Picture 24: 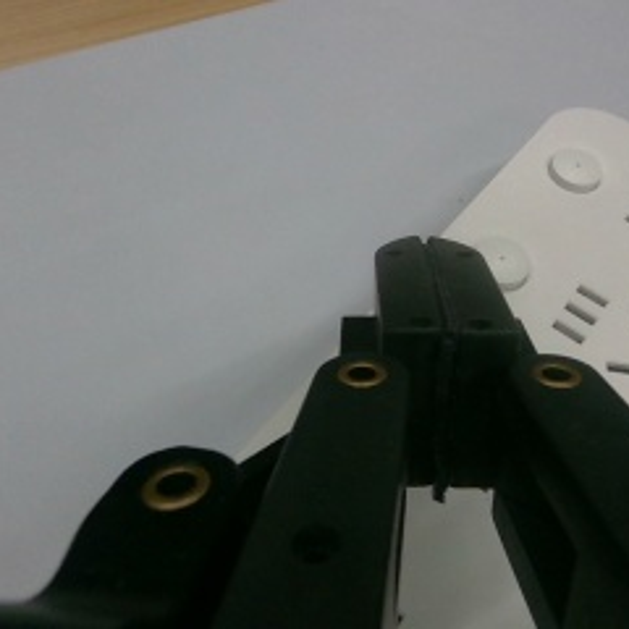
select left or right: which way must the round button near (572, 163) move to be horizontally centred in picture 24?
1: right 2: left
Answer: 2
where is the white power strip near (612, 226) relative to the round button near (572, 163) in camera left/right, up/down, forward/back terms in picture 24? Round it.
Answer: Right by 0.01 m, then down by 0.02 m, then back by 0.01 m.
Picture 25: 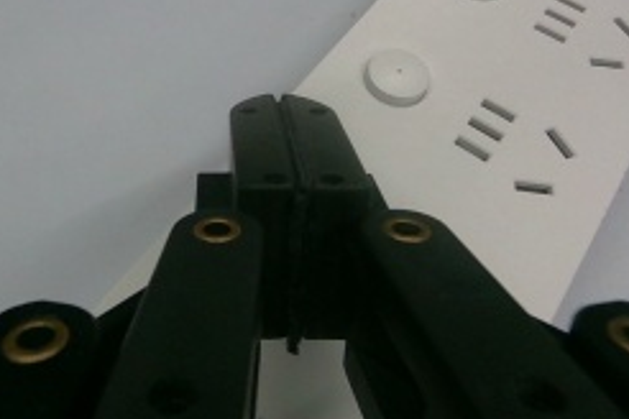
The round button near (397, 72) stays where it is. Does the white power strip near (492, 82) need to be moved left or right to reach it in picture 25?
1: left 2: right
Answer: 1
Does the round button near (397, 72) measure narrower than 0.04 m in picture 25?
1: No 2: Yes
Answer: 2
